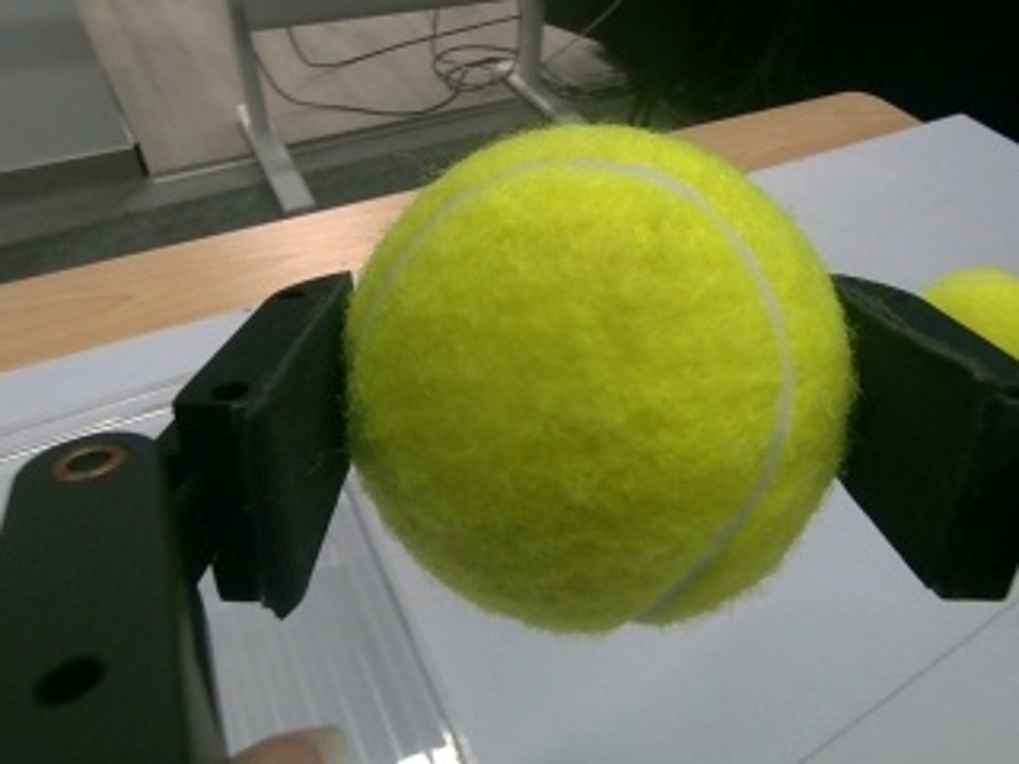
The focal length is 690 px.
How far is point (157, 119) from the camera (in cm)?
181.9
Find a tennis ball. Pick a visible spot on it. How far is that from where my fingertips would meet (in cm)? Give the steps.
Where the fingertips would meet: at (571, 352), depth ≈ 10.8 cm
Tennis ball: at (600, 351), depth ≈ 7.9 cm
Ahead = object depth − fingertip depth = 7.9 − 10.8 = -2.9 cm
Right of the fingertips ≈ 0.2 cm
Down from the fingertips ≈ 0.1 cm
Total distance = √(ahead² + right² + down²) = √((-2.9)² + 0.2² + 0.1²) = 2.9 cm
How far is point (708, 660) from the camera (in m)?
0.248
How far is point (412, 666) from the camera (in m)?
0.237
